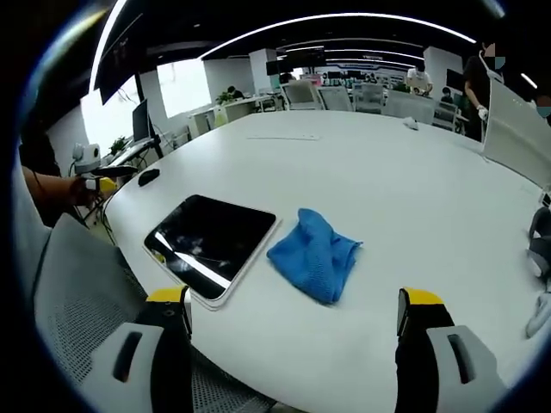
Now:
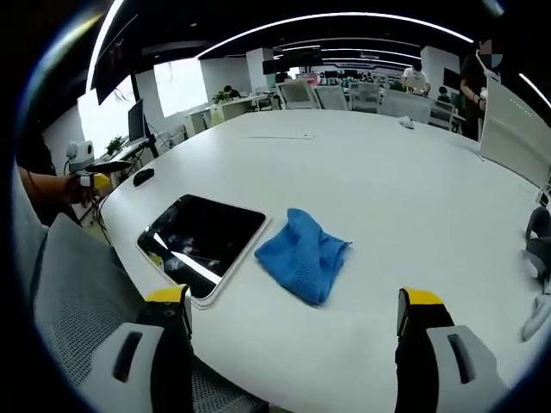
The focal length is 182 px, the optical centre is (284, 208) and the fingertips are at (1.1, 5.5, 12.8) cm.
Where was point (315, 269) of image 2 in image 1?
[328, 269]
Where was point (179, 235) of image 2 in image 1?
[187, 236]
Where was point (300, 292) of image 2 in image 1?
[312, 291]
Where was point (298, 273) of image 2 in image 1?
[311, 272]
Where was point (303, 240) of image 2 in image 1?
[315, 240]
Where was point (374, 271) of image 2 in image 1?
[384, 270]
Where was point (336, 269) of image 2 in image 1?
[348, 269]
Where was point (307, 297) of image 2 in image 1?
[320, 296]
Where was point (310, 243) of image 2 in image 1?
[322, 243]
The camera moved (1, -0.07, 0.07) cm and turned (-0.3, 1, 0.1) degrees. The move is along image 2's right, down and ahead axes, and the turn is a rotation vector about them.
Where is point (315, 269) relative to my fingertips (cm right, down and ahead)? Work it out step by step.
In image 1: (328, 269)
Lens distortion: small
Corrected for the turn = (328, 269) rotated by (0.3, -1, -0.1) degrees = (325, 268)
Disparity in x = 325 − 315 = 10 px
Pixels from centre = 325 − 284 = 41 px
Depth = (focal length × move right − pixels from centre × move ahead) ÷ disparity = (182 × 1 − 41 × 0.07) ÷ 10 = (182 − 2.87) ÷ 10 = 179.13 ÷ 10 = 17.9 cm
Right of the camera ≈ 3.2 cm
Down from the camera ≈ 6.3 cm
From the fingertips = (right, down, depth) − fingertips = (3.2, 6.3, 17.9) − (1.1, 5.5, 12.8) = (2.1, 0.8, 5.1) cm
Is that point where the fingertips would close? no
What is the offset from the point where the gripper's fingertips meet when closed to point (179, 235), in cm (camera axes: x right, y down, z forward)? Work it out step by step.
In image 1: (187, 236)
Lens distortion: too large to triangulate
Estimated depth ≈ 26.0 cm
Right of the camera ≈ -17.2 cm
Down from the camera ≈ 4.4 cm
From the fingertips = (right, down, depth) − fingertips = (-17.2, 4.4, 26.0) − (1.1, 5.5, 12.8) = (-18.3, -1.1, 13.2) cm
Is that point where the fingertips would close? no
